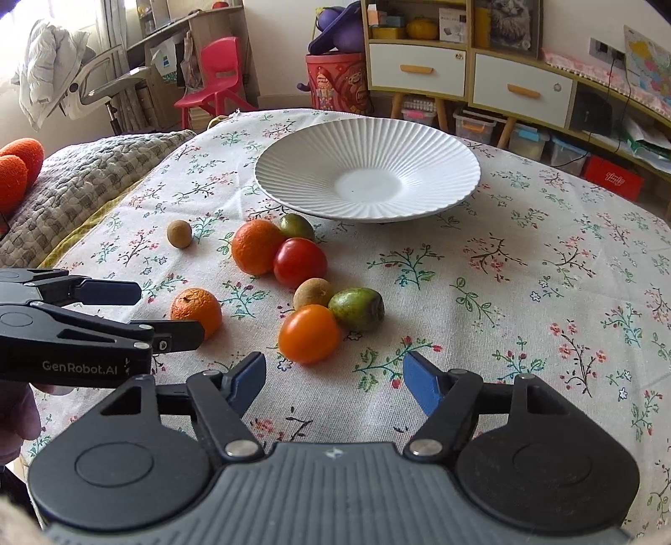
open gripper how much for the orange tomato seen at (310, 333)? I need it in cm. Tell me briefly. Width-wise, the orange tomato seen at (310, 333) comes in at 4cm.
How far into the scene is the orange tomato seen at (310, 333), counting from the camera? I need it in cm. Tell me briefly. The orange tomato seen at (310, 333) sits 17cm from the camera.
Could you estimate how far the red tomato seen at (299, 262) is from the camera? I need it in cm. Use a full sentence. Along the camera's viewing axis, the red tomato seen at (299, 262) is 21cm out.
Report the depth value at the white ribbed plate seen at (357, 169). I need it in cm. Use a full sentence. In camera coordinates, the white ribbed plate seen at (357, 169) has a depth of 32cm.
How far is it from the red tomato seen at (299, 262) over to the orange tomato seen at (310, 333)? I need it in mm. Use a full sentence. The actual distance between the red tomato seen at (299, 262) and the orange tomato seen at (310, 333) is close to 58mm.
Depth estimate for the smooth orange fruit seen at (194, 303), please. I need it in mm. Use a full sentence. In this image, the depth of the smooth orange fruit seen at (194, 303) is roughly 187mm.
